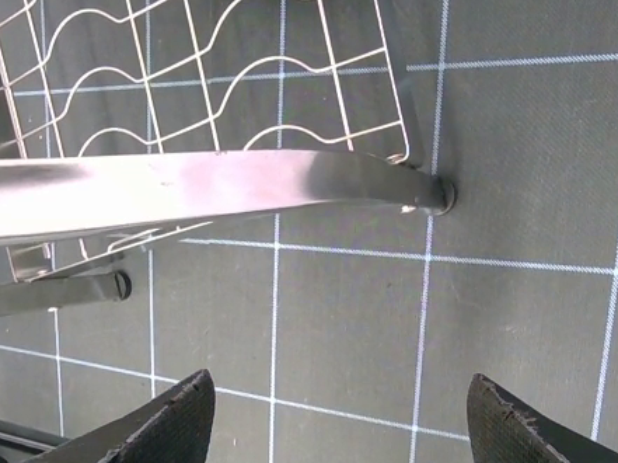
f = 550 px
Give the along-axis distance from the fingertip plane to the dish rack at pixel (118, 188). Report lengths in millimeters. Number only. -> 37
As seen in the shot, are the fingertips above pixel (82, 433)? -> yes
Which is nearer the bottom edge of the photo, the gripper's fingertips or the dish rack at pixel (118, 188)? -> the gripper's fingertips
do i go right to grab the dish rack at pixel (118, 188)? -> no
